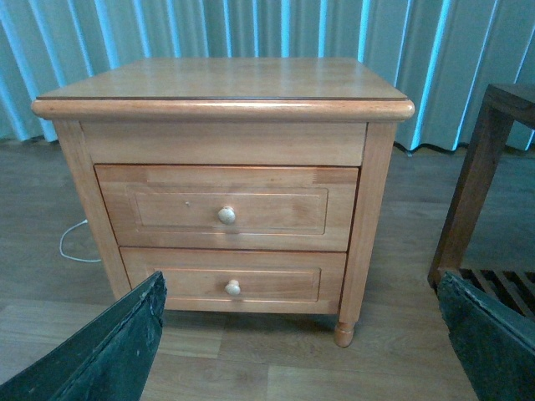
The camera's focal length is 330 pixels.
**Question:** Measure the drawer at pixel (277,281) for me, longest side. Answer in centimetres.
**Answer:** 36.9 centimetres

